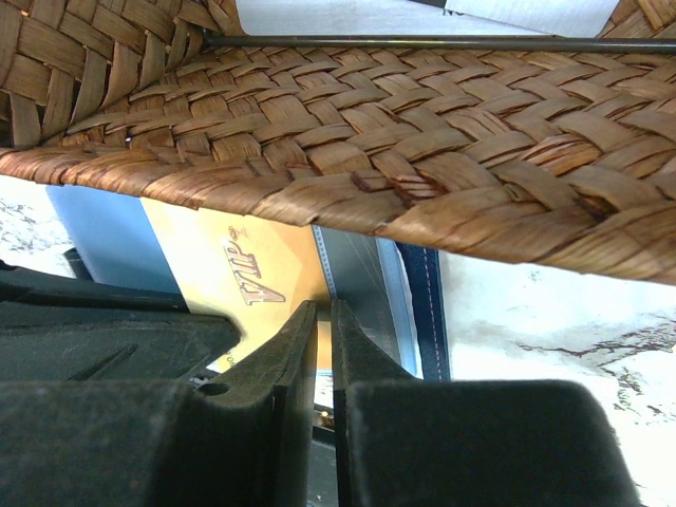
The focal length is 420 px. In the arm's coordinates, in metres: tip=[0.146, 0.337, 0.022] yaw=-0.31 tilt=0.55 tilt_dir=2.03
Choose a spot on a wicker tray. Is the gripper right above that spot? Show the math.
Wicker tray: pixel (423, 137)
Going straight down, the gripper lands at: (336, 294)
Offset right in the picture ≈ 0.041 m
Offset up in the picture ≈ 0.073 m
Picture right, in the arm's axes = (cos(yaw), sin(yaw)) = (cos(-0.31), sin(-0.31)) = (0.952, -0.305)
Picture up, in the arm's axes = (-sin(yaw), cos(yaw)) = (0.305, 0.952)
Move = offset right · picture right + offset up · picture up = 0.041 · (0.952, -0.305) + 0.073 · (0.305, 0.952) = (0.061, 0.057) m
Target = tip + move = (0.146, 0.337) + (0.061, 0.057) = (0.207, 0.394) m
Distance to move = √(0.061² + 0.057²) = 0.083 m
Lined up (within 0.02 m)? 0.083 ≥ 0.02, so no
